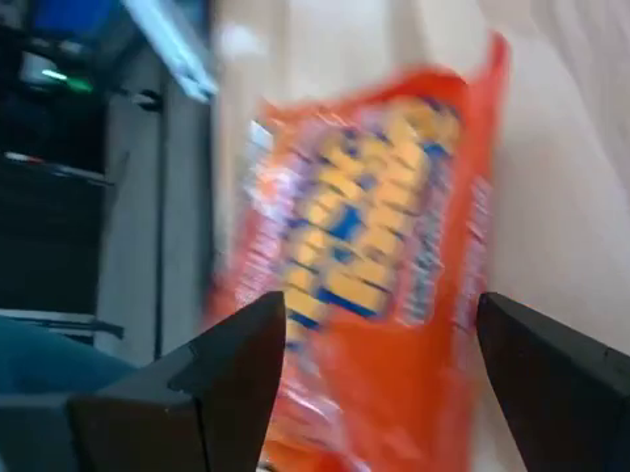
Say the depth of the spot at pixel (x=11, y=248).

Approx. 199.6 centimetres.

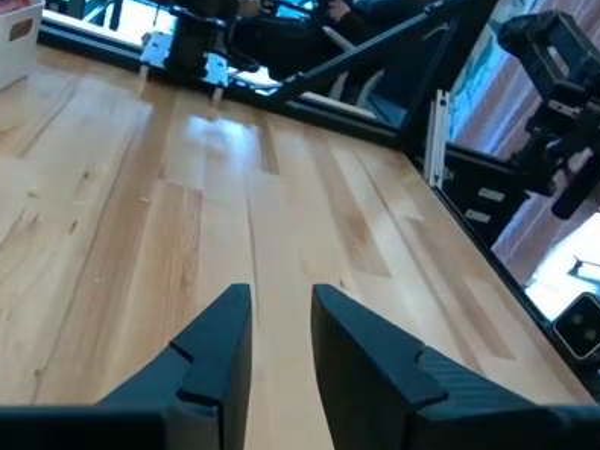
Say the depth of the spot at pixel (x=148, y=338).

Approx. 28.2 centimetres.

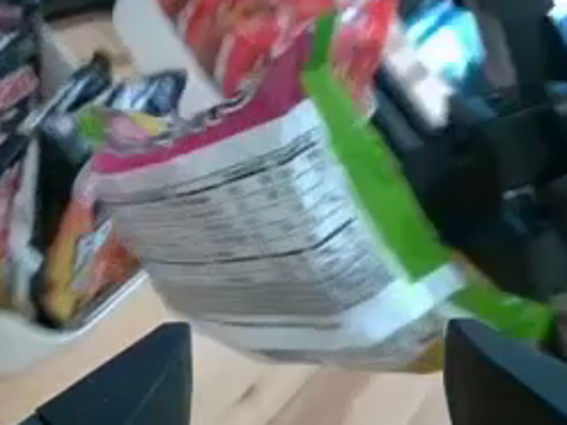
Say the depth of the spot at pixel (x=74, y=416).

Approx. 7.2 centimetres.

